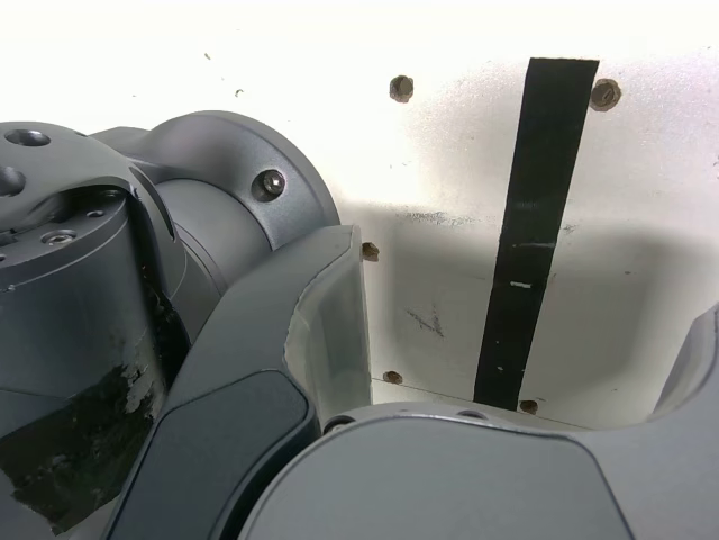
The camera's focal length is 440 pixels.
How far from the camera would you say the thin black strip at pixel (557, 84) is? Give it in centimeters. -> ~13.7 centimeters
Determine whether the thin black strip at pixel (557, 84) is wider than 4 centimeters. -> no
